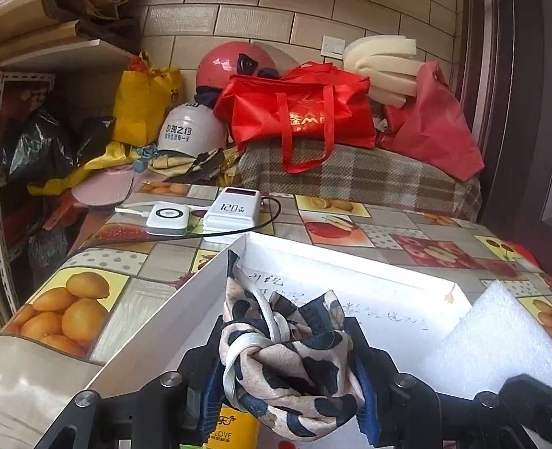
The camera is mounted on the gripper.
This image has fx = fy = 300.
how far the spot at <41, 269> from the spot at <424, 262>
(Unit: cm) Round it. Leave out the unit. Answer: 101
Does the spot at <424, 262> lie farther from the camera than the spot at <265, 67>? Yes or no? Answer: No
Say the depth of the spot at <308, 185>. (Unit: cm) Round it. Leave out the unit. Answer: 76
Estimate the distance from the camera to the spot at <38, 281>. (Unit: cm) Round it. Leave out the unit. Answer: 71
